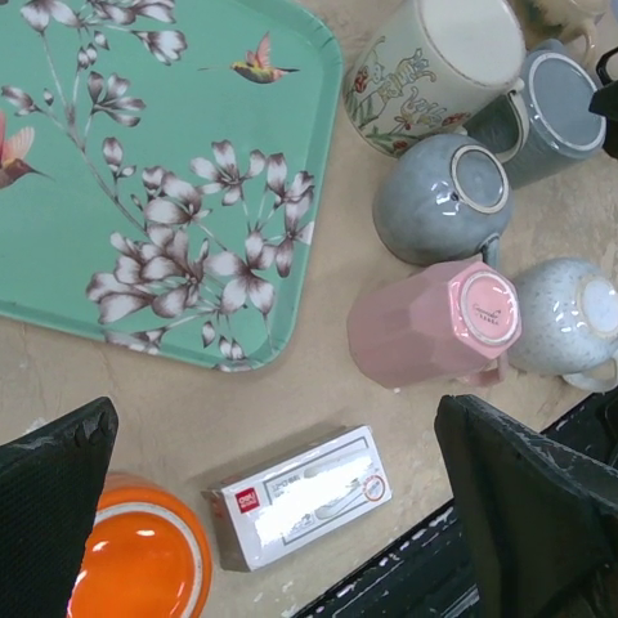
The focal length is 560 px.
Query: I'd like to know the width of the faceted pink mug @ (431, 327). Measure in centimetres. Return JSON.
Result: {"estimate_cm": 7.5}
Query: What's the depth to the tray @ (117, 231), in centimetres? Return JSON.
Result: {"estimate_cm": 36.2}
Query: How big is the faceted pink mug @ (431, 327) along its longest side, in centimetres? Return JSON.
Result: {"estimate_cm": 12.4}
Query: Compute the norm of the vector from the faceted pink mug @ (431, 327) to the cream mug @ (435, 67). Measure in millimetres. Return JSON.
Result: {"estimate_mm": 185}
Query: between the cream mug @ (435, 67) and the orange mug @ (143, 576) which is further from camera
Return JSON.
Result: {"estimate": "cream mug"}
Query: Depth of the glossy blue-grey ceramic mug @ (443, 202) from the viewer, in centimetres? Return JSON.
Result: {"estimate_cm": 39.0}
